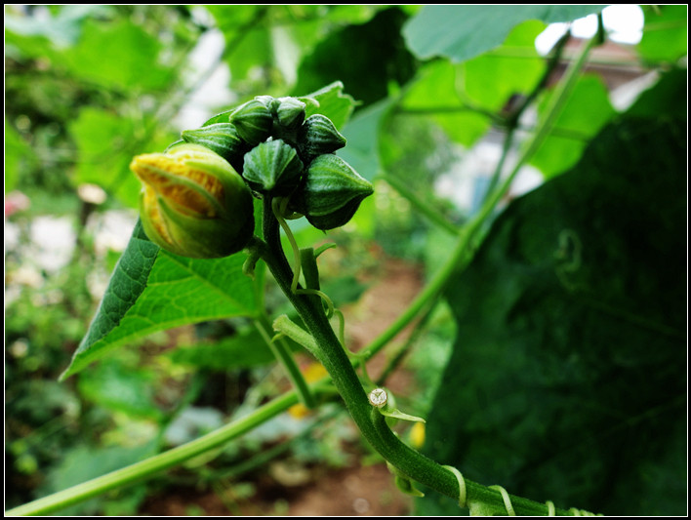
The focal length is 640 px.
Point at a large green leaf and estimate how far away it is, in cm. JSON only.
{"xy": [578, 335], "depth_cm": 16.1}
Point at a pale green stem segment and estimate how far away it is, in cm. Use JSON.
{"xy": [154, 460], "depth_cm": 14.0}
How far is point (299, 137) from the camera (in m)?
0.091
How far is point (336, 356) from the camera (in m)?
0.088
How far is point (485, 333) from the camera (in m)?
0.166
